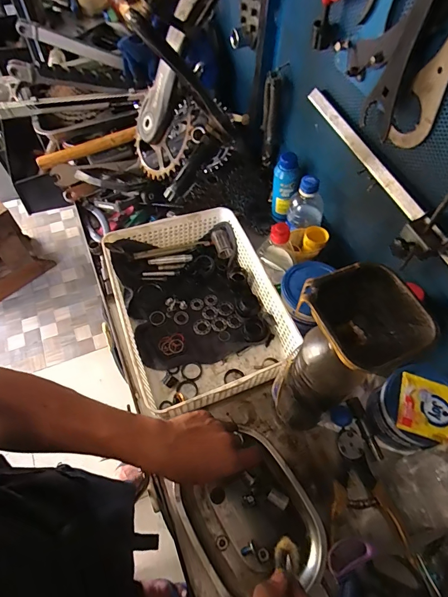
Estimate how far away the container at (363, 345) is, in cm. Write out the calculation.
Edge pixels: (275, 412), (427, 311)
Physical span ≈ 22.0 cm
Apparent span = √((427 − 275)² + (412 − 311)²) = 182 px
Focal length ≈ 360 px
Depth = focal length × physical span / apparent span = 360 × 22.0 / 182 = 43.5 cm
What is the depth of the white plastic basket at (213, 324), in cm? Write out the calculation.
Edge pixels: (175, 216), (229, 397)
Physical span ≈ 32.1 cm
Apparent span = √((229 − 175)² + (397 − 216)²) = 189 px
Depth = focal length × physical span / apparent span = 360 × 32.1 / 189 = 61.1 cm
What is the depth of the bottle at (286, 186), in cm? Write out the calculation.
Edge pixels: (288, 151), (282, 221)
Physical span ≈ 13.6 cm
Apparent span = √((288 − 282)² + (221 − 151)²) = 70 px
Depth = focal length × physical span / apparent span = 360 × 13.6 / 70 = 69.9 cm
